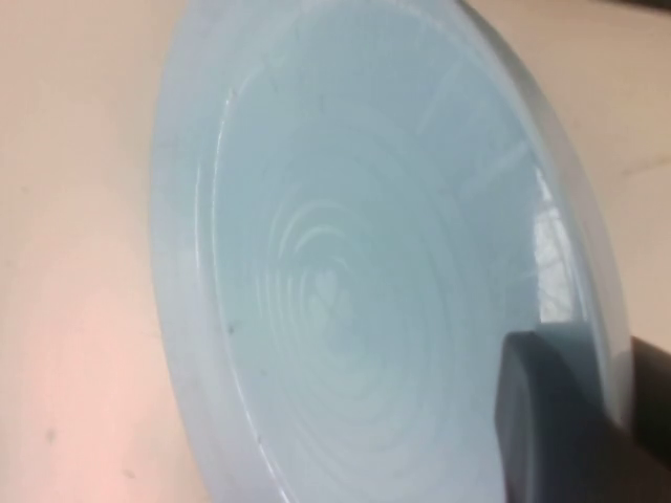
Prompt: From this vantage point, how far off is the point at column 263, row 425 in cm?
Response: 23.4

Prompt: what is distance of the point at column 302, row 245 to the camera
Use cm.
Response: 21.2

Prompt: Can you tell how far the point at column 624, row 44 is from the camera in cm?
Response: 21.3

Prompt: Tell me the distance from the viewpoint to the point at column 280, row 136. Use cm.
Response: 21.2

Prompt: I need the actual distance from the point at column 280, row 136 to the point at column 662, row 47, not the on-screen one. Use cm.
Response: 12.7

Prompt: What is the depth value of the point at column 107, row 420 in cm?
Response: 37.3

